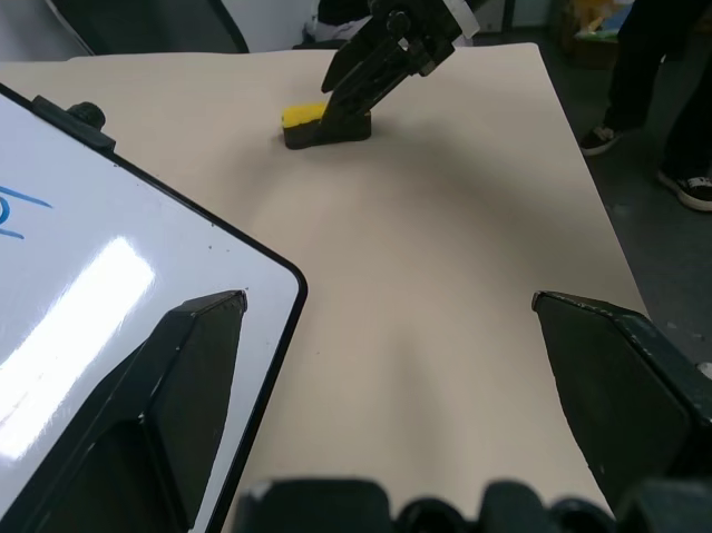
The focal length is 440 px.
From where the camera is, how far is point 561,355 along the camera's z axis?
91 millimetres

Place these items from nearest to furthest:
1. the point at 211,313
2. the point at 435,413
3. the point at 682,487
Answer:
the point at 682,487 < the point at 211,313 < the point at 435,413

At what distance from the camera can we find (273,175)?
0.367 metres

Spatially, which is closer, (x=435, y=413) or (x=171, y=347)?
(x=171, y=347)

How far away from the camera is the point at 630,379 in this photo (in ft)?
0.227

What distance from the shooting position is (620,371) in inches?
2.82

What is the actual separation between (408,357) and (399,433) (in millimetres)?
42

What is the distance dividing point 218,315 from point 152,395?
0.027m

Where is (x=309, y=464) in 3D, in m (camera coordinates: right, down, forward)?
(-0.020, 0.085, 0.188)

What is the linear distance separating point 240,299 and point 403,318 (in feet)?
0.506

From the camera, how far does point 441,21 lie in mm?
274

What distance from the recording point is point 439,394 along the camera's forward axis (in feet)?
0.689

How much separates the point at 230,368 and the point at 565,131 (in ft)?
1.207

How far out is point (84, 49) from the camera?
2.674ft

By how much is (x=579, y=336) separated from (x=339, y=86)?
28.9 cm

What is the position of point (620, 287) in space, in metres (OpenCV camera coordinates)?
(0.153, 0.012, 0.252)

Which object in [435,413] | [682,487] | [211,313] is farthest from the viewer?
[435,413]

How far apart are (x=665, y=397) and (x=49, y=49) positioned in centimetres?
105.0

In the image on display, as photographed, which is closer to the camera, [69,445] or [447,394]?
[69,445]

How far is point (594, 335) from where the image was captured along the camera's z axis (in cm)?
7.9

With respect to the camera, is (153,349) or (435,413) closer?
(153,349)

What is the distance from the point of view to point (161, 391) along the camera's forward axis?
61 mm

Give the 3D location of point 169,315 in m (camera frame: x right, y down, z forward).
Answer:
(-0.033, 0.009, 0.077)
